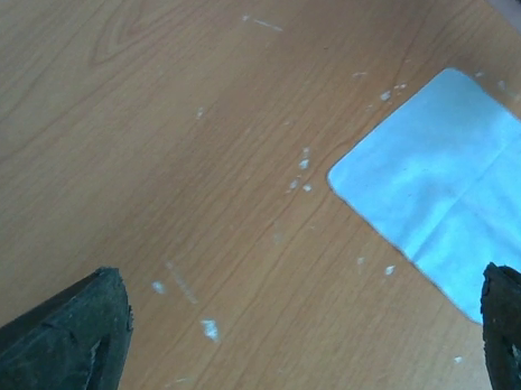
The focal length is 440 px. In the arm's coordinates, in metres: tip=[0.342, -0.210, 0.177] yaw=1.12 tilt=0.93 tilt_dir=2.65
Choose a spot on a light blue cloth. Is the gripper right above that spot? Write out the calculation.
Light blue cloth: at (462, 185)
Spot straight below the gripper: (285, 341)
Gap right in the picture ~ 0.116 m
Gap up in the picture ~ 0.096 m
Picture right, in the arm's axes = (cos(yaw), sin(yaw)) = (cos(1.12), sin(1.12)) = (0.436, 0.900)
Picture up, in the arm's axes = (-sin(yaw), cos(yaw)) = (-0.900, 0.436)
Move = gap right * picture right + gap up * picture up = 0.116 * (0.436, 0.900) + 0.096 * (-0.900, 0.436) = (-0.036, 0.146) m
Target = tip + move = (0.342, -0.210) + (-0.036, 0.146) = (0.306, -0.064) m
Distance to move = sqrt((-0.036)**2 + 0.146**2) = 0.150 m
Lined up (within 0.02 m)? 0.150 >= 0.02, so no
